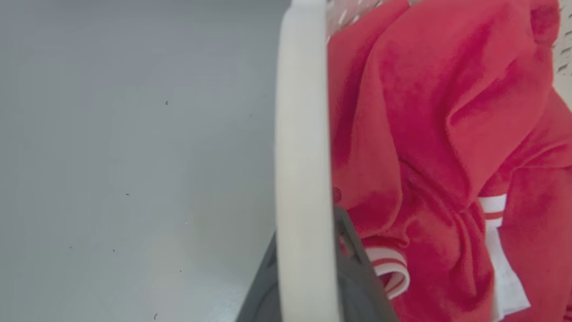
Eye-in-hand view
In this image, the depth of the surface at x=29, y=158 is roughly 21.4 cm.
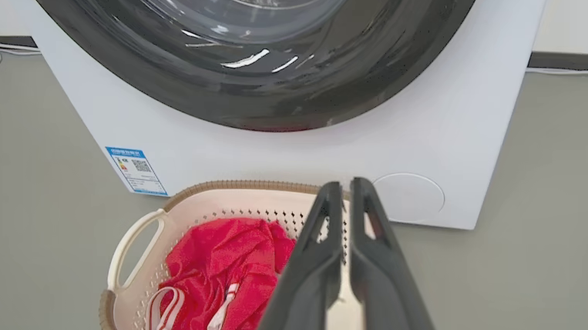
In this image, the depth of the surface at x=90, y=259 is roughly 67.1 cm.
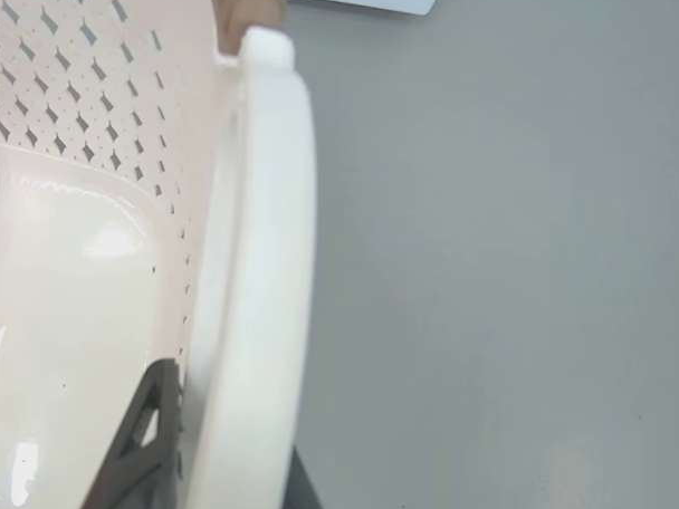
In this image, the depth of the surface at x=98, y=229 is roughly 20.0 cm.
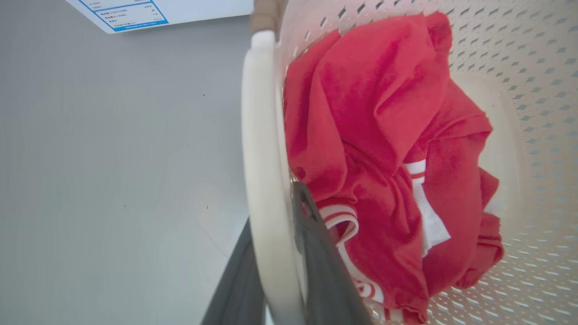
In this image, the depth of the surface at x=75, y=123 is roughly 21.2 cm.
